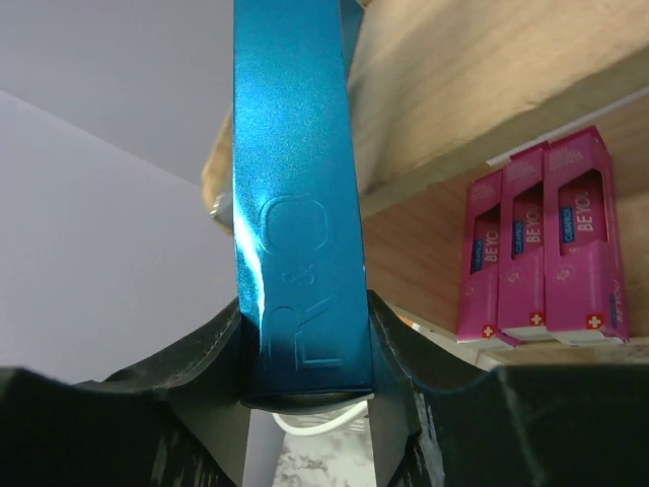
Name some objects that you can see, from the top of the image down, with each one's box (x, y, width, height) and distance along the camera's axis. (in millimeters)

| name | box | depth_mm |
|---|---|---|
| pink toothpaste box | [544, 127, 86, 218] | 256 |
| pink toothpaste box | [498, 143, 54, 198] | 294 |
| pink toothpaste box | [457, 170, 62, 180] | 314 |

